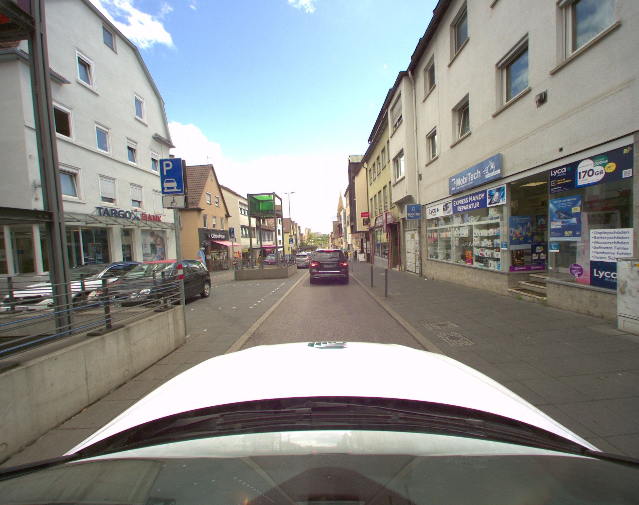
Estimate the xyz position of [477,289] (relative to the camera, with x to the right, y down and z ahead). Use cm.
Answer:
(472, 116, 737)

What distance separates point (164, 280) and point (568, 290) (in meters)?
7.34

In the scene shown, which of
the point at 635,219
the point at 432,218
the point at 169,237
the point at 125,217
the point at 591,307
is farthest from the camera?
the point at 169,237

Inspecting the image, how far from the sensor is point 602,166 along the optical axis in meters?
3.99

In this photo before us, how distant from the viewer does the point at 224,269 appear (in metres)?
28.4

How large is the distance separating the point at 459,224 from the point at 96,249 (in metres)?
18.0

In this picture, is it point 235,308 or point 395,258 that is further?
point 395,258

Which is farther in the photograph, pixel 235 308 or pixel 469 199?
pixel 469 199

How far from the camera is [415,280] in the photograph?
10.4m

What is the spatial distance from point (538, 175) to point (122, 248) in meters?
19.6

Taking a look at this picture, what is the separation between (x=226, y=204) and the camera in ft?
114

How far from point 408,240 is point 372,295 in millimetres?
6552

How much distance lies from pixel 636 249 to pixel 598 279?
764 mm

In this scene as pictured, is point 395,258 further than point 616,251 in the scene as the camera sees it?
Yes

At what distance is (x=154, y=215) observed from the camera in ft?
53.9

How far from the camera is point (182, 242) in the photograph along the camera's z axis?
2342cm

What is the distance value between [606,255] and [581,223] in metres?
1.07

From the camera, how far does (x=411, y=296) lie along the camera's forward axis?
736cm

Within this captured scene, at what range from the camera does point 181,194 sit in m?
4.37

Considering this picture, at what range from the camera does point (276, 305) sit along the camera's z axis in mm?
6972

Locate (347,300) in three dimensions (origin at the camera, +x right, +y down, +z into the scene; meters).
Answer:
(0.73, 1.54, 7.50)

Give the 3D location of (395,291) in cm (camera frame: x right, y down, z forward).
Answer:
(255, 143, 857)

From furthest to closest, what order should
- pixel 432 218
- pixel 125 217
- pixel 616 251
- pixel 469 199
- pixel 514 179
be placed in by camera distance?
pixel 125 217, pixel 432 218, pixel 469 199, pixel 514 179, pixel 616 251
